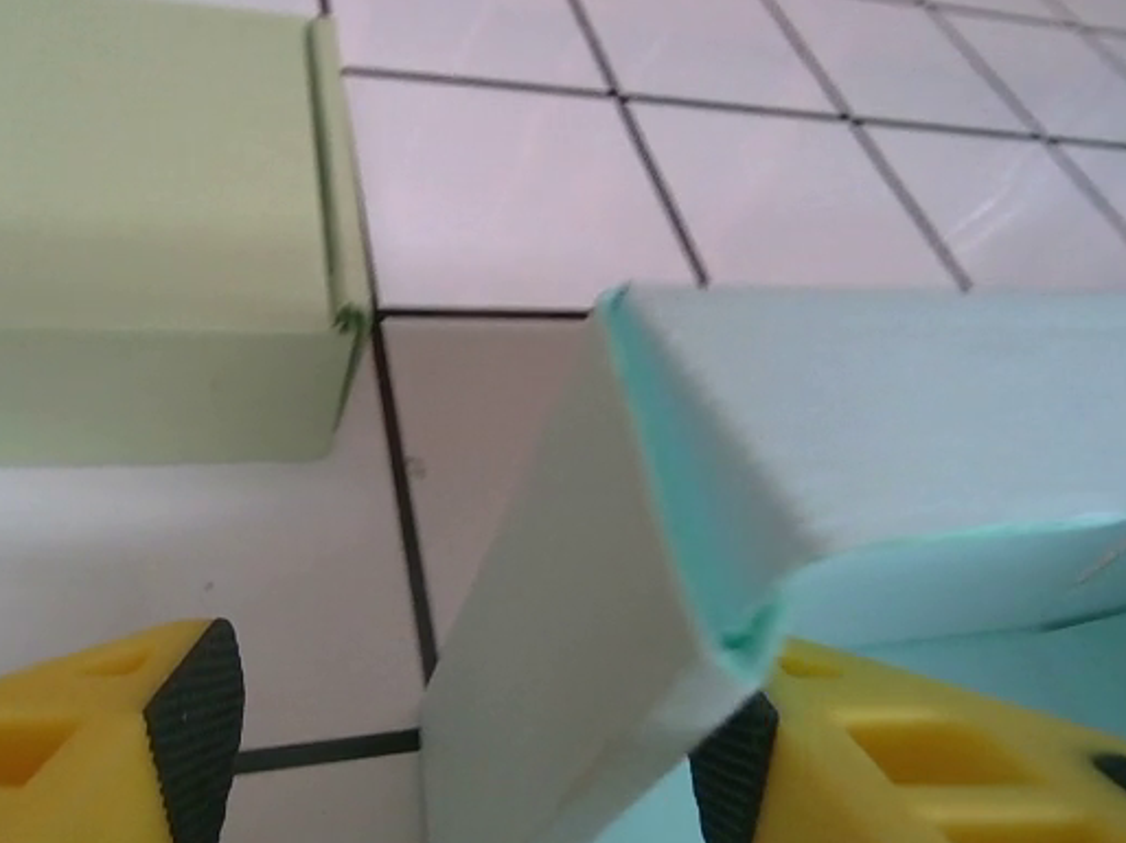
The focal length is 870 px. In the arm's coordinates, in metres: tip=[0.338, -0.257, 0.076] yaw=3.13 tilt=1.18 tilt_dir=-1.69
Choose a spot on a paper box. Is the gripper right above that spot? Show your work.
Paper box: at (675, 555)
Where the gripper would land: (352, 810)
Offset right in the image ~ 0.010 m
Offset up in the image ~ -0.002 m
Image right, in the arm's axes = (cos(yaw), sin(yaw)) = (cos(3.13), sin(3.13)) = (-1.000, 0.012)
Image up, in the arm's axes = (-sin(yaw), cos(yaw)) = (-0.012, -1.000)
Move = offset right * image right + offset up * image up = 0.010 * (-1.000, 0.012) + (-0.002) * (-0.012, -1.000) = (-0.010, 0.002) m
Target = tip + move = (0.338, -0.257) + (-0.010, 0.002) = (0.328, -0.255) m
Length of the move = sqrt((-0.010)**2 + 0.002**2) = 0.010 m
Lined up (within 0.02 m)? 0.010 < 0.02, so yes
